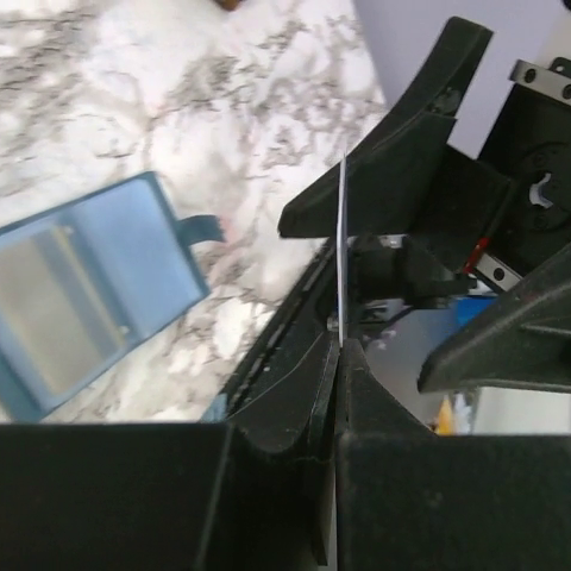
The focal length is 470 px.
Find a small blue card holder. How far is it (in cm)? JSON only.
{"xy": [76, 282], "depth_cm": 28.0}
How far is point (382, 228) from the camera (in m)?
0.22
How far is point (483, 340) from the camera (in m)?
0.14
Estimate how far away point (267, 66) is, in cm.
46.9
